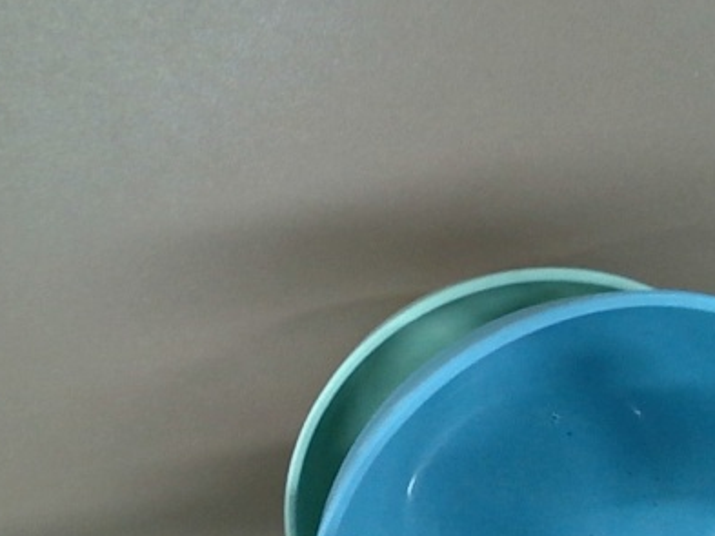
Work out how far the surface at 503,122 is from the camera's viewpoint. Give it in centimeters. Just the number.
22.5
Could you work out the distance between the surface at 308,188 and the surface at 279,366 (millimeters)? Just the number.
60
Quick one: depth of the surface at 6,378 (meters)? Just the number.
0.231
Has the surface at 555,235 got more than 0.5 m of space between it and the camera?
no
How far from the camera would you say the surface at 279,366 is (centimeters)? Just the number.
23.5
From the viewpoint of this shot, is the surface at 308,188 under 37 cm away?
yes
